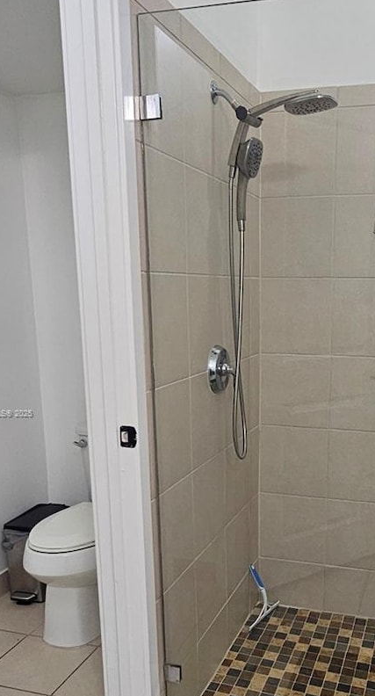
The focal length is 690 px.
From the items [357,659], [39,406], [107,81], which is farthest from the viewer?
[39,406]

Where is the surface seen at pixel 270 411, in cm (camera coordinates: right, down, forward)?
(32, 25, 266)

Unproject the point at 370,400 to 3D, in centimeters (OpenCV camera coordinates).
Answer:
(67, 19, 252)

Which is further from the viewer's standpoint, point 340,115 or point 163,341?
point 340,115

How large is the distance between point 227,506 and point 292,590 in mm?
559

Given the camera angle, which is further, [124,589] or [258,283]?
[258,283]

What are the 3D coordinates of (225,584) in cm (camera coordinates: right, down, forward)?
(14, 85, 240)

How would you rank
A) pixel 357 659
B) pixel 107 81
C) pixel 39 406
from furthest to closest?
pixel 39 406 → pixel 357 659 → pixel 107 81

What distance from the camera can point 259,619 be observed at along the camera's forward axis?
2.57 metres

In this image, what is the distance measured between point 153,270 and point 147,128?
35 centimetres

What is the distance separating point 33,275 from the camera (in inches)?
125

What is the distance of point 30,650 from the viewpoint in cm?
247

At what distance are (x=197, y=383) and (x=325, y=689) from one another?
1.08 m

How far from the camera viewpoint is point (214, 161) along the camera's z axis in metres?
2.20

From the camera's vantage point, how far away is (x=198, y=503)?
7.05ft

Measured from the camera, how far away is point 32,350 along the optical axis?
316cm

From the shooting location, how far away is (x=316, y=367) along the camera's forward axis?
2.58 metres

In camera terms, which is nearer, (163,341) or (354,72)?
(163,341)

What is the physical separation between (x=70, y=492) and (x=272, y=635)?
1209 millimetres

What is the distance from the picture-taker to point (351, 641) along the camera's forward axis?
7.96ft

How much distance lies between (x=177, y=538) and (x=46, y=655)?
869 mm

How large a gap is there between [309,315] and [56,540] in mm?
1242

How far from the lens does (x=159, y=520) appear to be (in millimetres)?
1882
